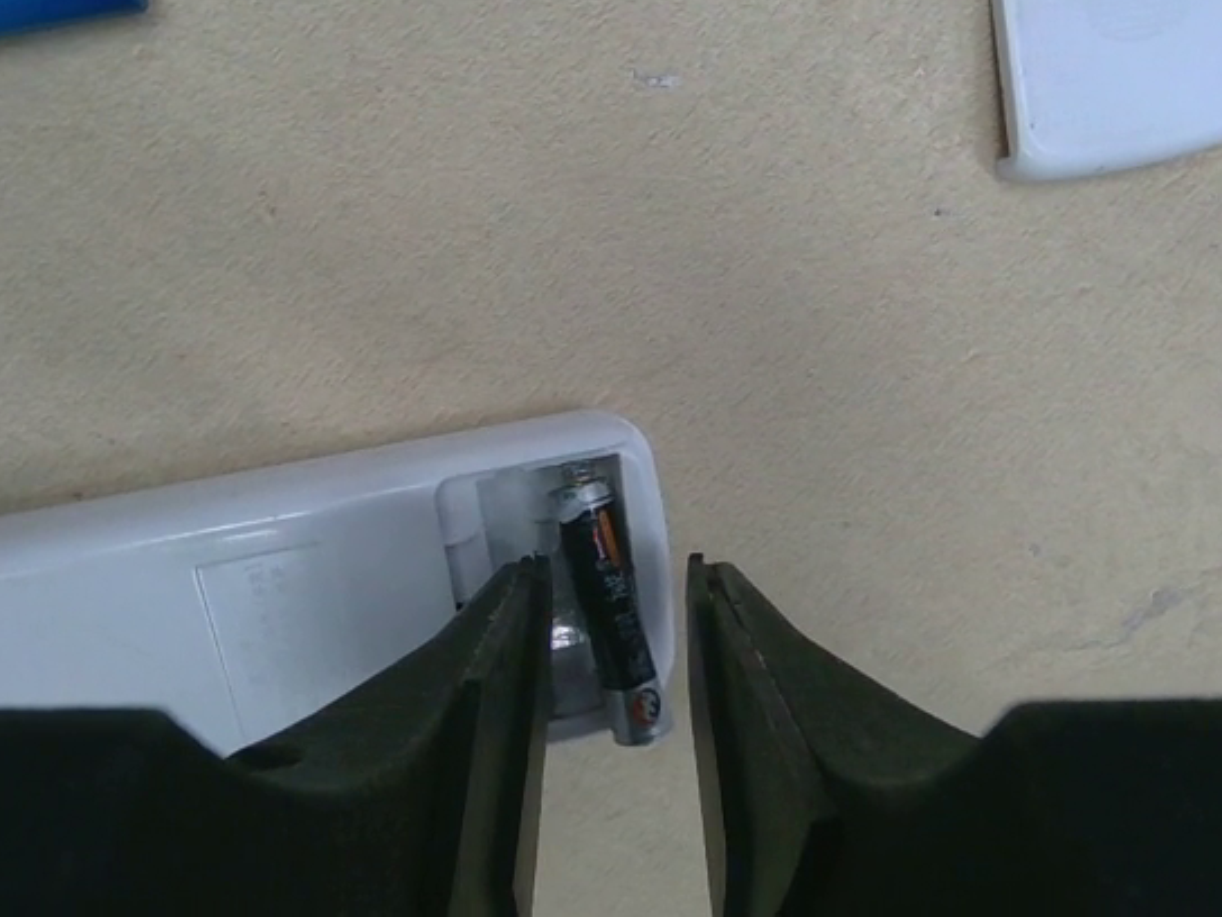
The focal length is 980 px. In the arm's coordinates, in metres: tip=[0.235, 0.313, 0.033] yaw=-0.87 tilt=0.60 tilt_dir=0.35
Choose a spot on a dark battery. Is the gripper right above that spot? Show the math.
Dark battery: pixel (591, 524)
Going straight down, the gripper lands at: (621, 563)
Error right in the picture ≈ -0.006 m
Error up in the picture ≈ 0.009 m
Picture right, in the arm's axes = (cos(yaw), sin(yaw)) = (cos(-0.87), sin(-0.87)) = (0.645, -0.764)
Picture up, in the arm's axes = (-sin(yaw), cos(yaw)) = (0.764, 0.645)
Move = error right × picture right + error up × picture up = -0.006 × (0.645, -0.764) + 0.009 × (0.764, 0.645) = (0.003, 0.010) m
Goal = tip + move = (0.235, 0.313) + (0.003, 0.010) = (0.238, 0.323) m
Distance to move = √(0.003² + 0.010²) = 0.010 m
Lined up (within 0.02 m)? 0.010 < 0.02, so yes
